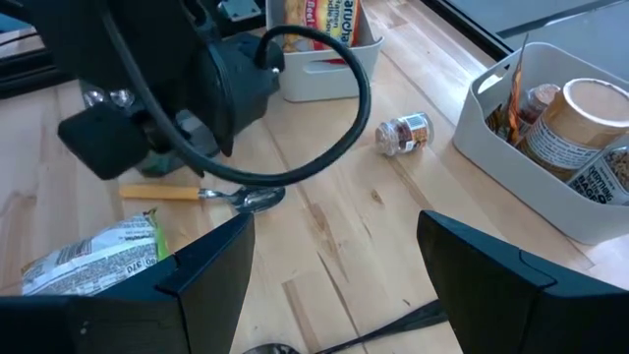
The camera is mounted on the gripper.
If a grasp were aimed at the exact centre of this view, on which side of the gripper would the white bin at (593, 221) be, left or right? right
To look directly at the white bin at (593, 221), should a person sharing the camera's viewpoint turn left or right? right
